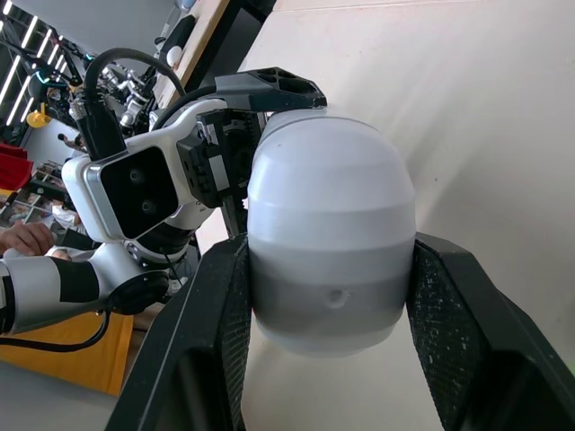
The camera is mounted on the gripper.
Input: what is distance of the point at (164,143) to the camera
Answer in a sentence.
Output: From where the picture was taken, the point at (164,143) is about 7.3 in away.
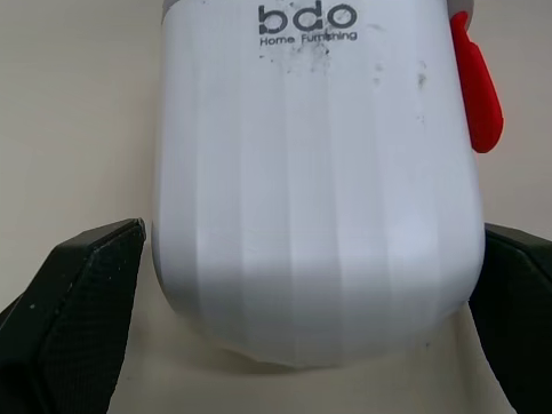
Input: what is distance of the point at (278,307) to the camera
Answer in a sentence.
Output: From where the picture was taken, the point at (278,307) is about 2.8 in away.
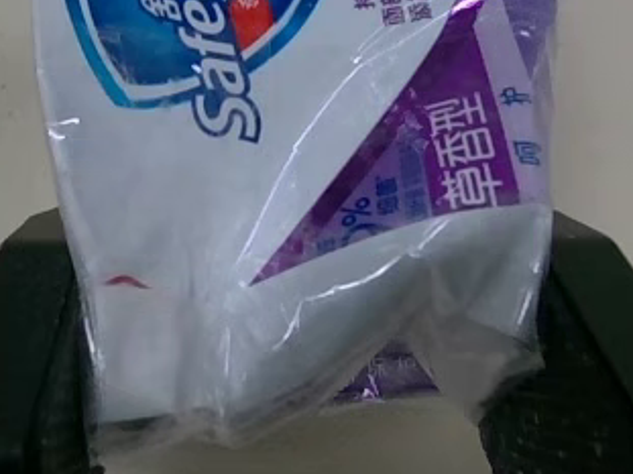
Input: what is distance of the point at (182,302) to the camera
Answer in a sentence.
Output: From where the picture was taken, the point at (182,302) is about 2.7 in away.
